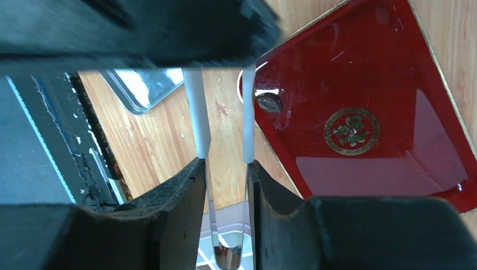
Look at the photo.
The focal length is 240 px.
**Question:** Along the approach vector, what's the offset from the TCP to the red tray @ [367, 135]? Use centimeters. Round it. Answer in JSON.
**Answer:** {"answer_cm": 8}

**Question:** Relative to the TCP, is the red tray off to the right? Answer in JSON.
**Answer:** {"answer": true}

